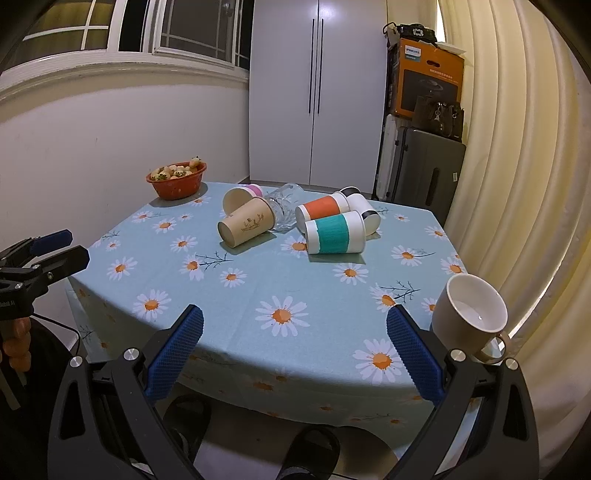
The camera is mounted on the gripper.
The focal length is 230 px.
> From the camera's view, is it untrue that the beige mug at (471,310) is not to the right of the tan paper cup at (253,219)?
yes
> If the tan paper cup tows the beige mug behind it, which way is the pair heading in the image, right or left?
left
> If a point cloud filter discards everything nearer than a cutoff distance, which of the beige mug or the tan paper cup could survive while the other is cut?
the tan paper cup
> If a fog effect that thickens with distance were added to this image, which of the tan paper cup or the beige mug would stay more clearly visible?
the beige mug
